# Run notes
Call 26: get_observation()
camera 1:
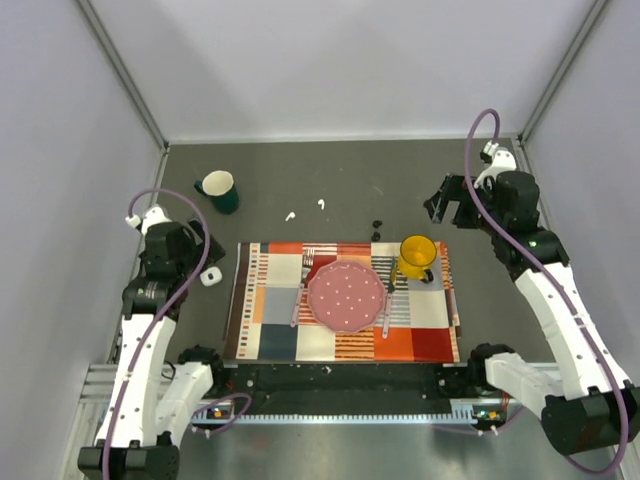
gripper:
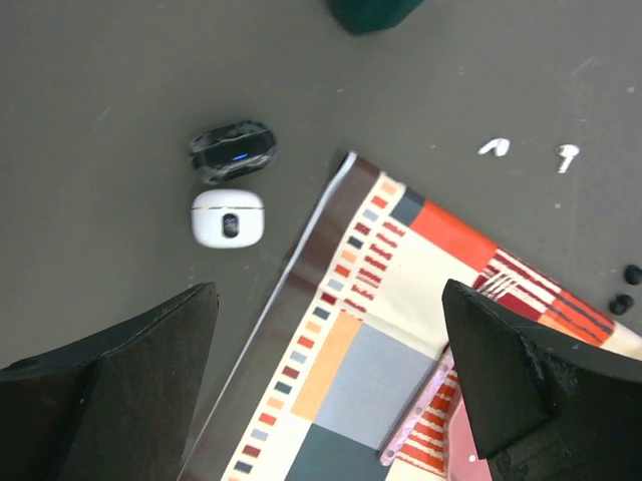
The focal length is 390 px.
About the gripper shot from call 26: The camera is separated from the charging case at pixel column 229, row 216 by 295 mm.
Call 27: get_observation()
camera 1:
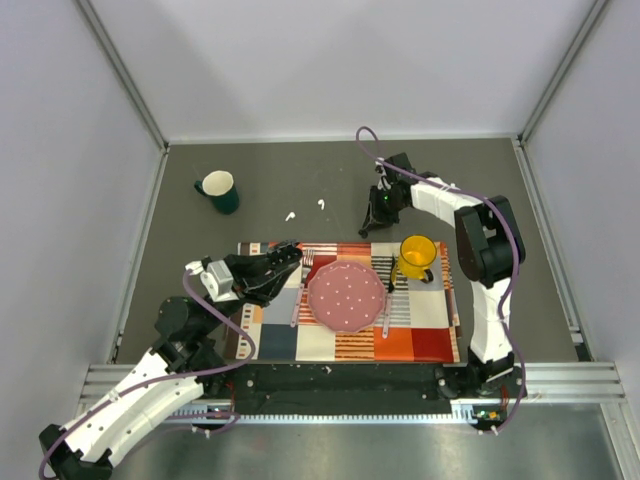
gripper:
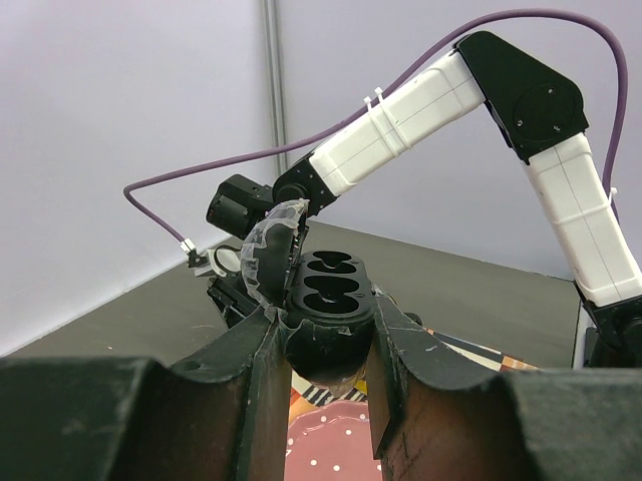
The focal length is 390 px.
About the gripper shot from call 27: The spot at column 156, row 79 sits 721 mm from the camera.
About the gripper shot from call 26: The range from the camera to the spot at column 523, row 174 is 415 mm.
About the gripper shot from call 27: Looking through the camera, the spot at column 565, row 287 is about 695 mm away.
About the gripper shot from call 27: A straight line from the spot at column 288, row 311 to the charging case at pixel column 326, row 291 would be 18 mm long.
